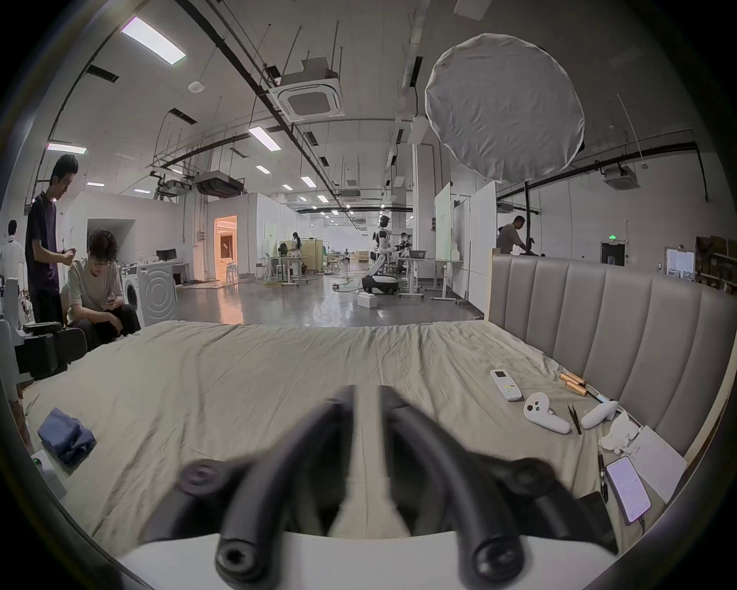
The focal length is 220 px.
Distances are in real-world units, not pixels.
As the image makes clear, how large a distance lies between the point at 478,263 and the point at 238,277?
6595 mm

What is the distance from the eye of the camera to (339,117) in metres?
4.81

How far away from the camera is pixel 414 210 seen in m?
5.65

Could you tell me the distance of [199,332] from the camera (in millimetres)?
837

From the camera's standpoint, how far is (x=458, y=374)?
576 mm

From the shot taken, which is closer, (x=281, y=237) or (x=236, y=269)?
(x=236, y=269)

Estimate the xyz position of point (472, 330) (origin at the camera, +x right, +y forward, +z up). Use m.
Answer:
(0.472, 0.910, -0.161)

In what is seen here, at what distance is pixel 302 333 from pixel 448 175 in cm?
618.9

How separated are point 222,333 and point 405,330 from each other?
84.1 cm

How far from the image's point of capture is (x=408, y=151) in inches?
226.87

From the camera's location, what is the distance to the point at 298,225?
6940 millimetres

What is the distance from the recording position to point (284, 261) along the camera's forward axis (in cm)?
594.3

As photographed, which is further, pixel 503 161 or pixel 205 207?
pixel 205 207

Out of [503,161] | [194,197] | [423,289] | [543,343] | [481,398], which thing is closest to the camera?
[481,398]

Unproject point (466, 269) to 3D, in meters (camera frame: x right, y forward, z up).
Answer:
(1.630, 3.404, 0.434)

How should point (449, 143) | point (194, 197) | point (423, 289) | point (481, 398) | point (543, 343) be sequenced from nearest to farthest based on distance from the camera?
1. point (481, 398)
2. point (543, 343)
3. point (449, 143)
4. point (423, 289)
5. point (194, 197)

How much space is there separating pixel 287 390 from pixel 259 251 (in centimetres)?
688.8

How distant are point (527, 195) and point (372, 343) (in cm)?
135.1

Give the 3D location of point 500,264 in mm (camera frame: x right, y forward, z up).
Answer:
(616, 893, 146)

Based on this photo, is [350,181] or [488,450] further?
[350,181]

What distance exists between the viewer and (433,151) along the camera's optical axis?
5.20 m

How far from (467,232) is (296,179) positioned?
6.28 m

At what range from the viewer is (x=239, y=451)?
0.29 m
